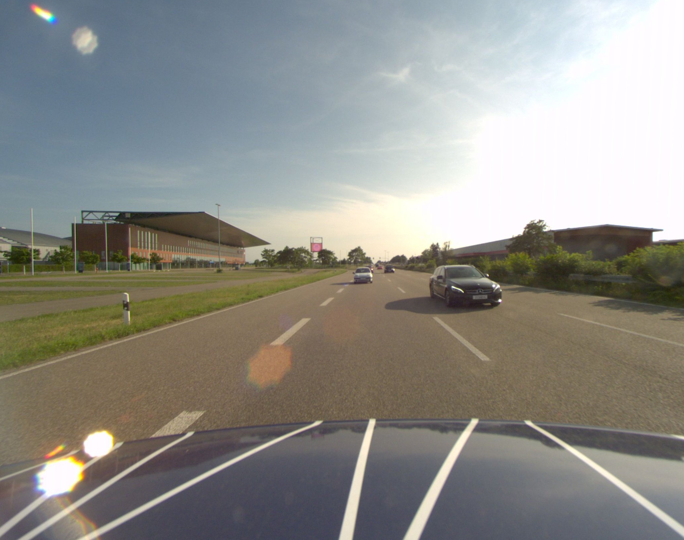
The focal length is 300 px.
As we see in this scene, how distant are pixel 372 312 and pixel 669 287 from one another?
401 inches

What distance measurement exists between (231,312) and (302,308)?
2727 mm

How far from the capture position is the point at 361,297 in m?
15.6

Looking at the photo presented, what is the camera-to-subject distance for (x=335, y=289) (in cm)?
2152

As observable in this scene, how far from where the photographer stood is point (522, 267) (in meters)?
19.5

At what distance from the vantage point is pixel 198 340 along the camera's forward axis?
782 centimetres

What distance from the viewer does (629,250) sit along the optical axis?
70.1 meters

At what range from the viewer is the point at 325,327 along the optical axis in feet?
27.9

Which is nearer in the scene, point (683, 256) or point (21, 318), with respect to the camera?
point (683, 256)

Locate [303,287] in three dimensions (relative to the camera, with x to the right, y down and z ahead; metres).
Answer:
(-2.98, 1.42, 25.34)

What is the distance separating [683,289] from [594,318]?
443 centimetres

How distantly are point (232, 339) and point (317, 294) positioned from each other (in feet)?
37.1

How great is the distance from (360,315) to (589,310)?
289 inches

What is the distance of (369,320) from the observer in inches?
364

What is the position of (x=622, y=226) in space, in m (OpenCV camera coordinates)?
(64.24, -9.80, 62.58)

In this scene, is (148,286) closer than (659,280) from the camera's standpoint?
No

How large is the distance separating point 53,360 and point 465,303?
11769 mm

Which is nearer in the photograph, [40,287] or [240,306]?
[240,306]

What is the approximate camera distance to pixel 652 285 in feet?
31.8

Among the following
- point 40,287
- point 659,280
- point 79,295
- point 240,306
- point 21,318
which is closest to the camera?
point 659,280

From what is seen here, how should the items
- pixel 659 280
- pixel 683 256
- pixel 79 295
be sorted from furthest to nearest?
pixel 79 295 > pixel 659 280 > pixel 683 256

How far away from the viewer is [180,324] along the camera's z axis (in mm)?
9964

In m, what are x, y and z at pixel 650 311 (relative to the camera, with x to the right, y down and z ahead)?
(9.30, 1.26, 8.18)
